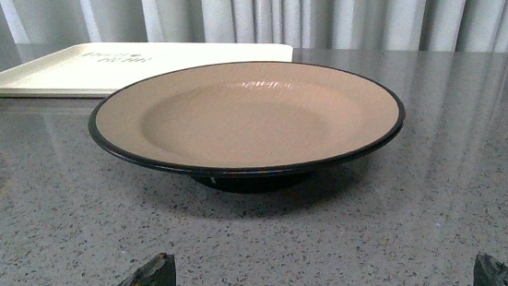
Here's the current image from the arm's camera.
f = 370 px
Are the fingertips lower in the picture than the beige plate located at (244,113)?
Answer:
yes
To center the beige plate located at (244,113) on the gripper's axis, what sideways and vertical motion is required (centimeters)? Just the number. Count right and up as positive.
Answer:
(-4.7, -4.3)
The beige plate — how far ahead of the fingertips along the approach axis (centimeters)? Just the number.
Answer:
24.6
